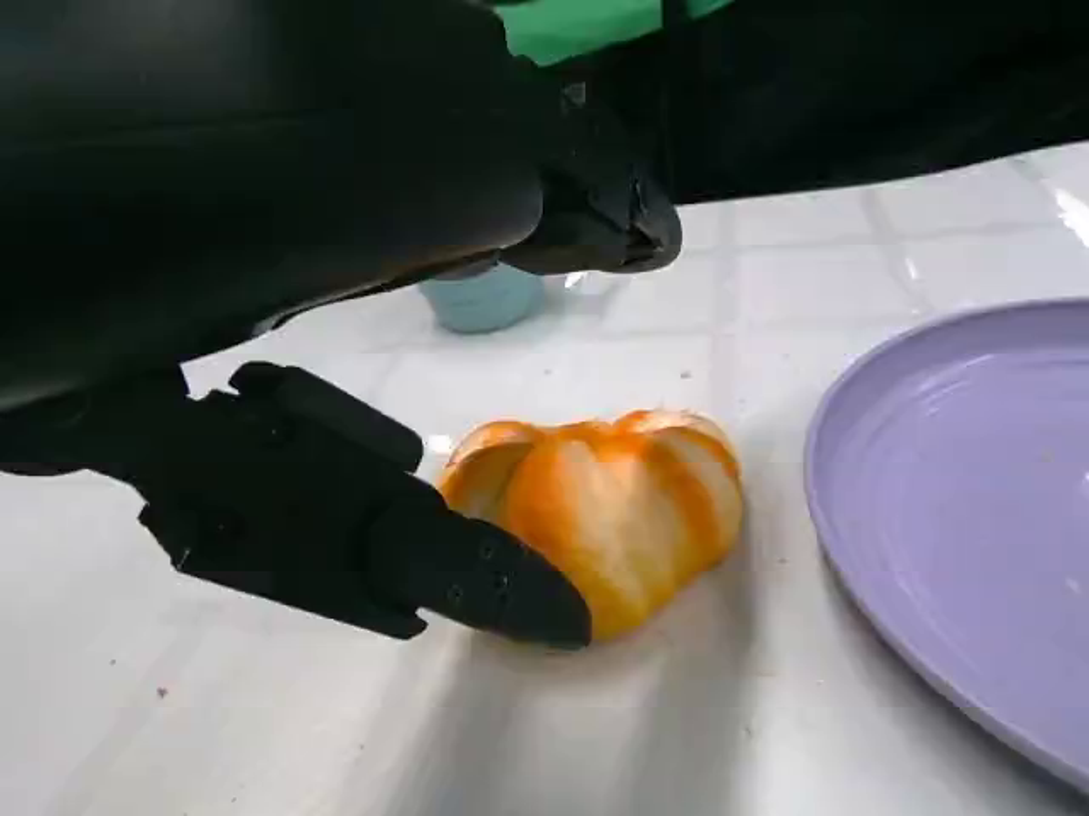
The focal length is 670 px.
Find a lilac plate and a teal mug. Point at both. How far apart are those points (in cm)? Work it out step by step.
Lilac plate: at (970, 510), depth ≈ 20.6 cm
Teal mug: at (485, 298), depth ≈ 37.4 cm
Difference in the image plane ≈ 19.2 cm
Depth difference = 37.4 - 20.6 = 16.8 cm
Distance = √(difference in the image plane² + depth difference²) = √(19.2² + 16.8²) = 25.5 cm
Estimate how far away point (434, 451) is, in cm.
30.1
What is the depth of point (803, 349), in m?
0.307
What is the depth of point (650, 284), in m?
0.392
